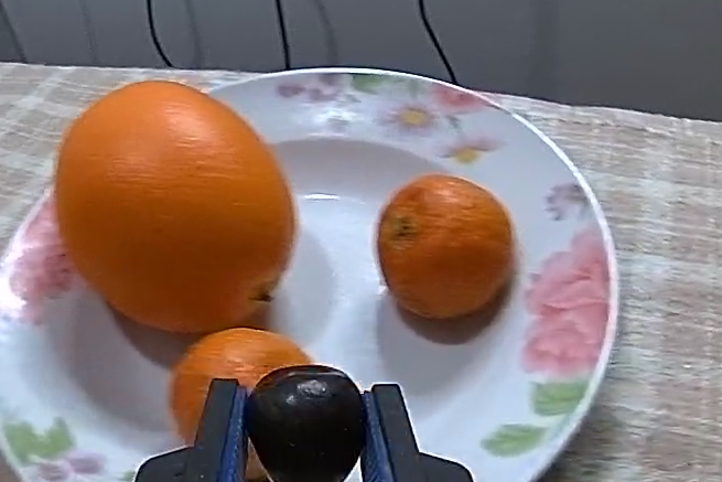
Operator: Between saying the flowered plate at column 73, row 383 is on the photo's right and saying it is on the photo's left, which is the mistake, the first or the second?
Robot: the first
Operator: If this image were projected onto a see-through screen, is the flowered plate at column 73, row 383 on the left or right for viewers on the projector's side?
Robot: left
